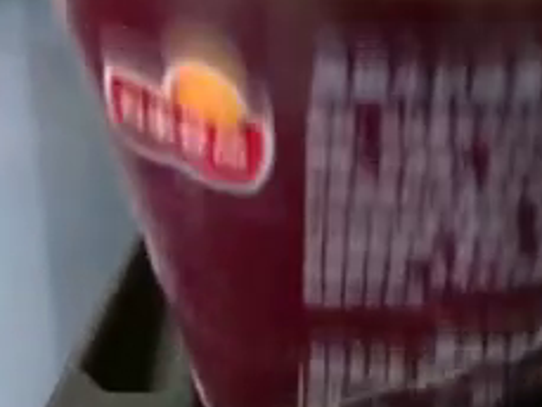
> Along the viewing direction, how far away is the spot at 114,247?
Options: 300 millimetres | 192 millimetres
300 millimetres
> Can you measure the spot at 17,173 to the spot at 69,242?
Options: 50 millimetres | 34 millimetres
50 millimetres
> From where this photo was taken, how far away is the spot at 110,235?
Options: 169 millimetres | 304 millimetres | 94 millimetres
304 millimetres
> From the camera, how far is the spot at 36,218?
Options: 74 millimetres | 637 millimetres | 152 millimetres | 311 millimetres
311 millimetres
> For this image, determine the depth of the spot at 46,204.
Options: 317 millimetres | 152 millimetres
317 millimetres
